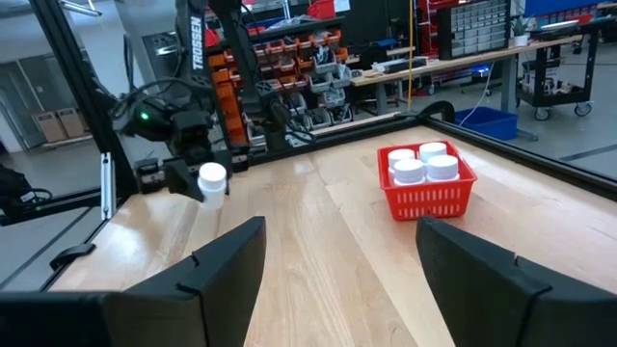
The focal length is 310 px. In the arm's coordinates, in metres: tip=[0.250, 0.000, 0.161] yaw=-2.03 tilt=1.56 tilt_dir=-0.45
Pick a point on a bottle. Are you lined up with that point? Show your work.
Bottle: at (213, 173)
Spot straight below the gripper: below the image
Offset right in the image ≈ -0.169 m
Offset up in the image ≈ 0.323 m
Image right, in the arm's axes = (cos(yaw), sin(yaw)) = (cos(-2.03), sin(-2.03)) = (-0.443, -0.896)
Image up, in the arm's axes = (-sin(yaw), cos(yaw)) = (0.896, -0.443)
Move = offset right × image right + offset up × image up = -0.169 × (-0.443, -0.896) + 0.323 × (0.896, -0.443) = (0.364, 0.008) m
Goal = tip + move = (0.250, 0.000) + (0.364, 0.008) = (0.614, 0.008) m
Length of the move = √(0.364² + 0.008²) = 0.364 m
Lined up (within 0.02 m)? 0.364 ≥ 0.02, so no
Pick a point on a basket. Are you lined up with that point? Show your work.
Basket: at (438, 199)
Spot straight below the gripper: below the image
Offset right in the image ≈ 0.123 m
Offset up in the image ≈ 0.258 m
Image right, in the arm's axes = (cos(yaw), sin(yaw)) = (cos(-2.03), sin(-2.03)) = (-0.443, -0.896)
Image up, in the arm's axes = (-sin(yaw), cos(yaw)) = (0.896, -0.443)
Move = offset right × image right + offset up × image up = 0.123 × (-0.443, -0.896) + 0.258 × (0.896, -0.443) = (0.177, -0.225) m
Goal = tip + move = (0.250, 0.000) + (0.177, -0.225) = (0.427, -0.225) m
Length of the move = √(0.177² + (-0.225)²) = 0.286 m
Lined up (within 0.02 m)? 0.286 ≥ 0.02, so no
